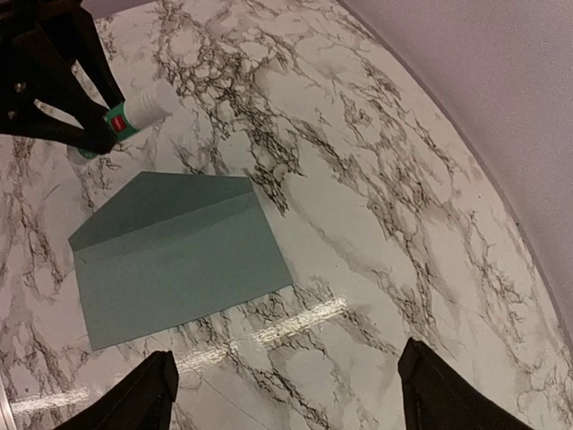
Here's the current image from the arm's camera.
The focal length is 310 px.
Question: how far forward must the claw go to be level with the envelope
Report lengths in cm.
Answer: 20.1 centimetres

Question: What is the lateral distance, with direction, from the gripper tips to the envelope (cm)?
Answer: 10.2 centimetres left

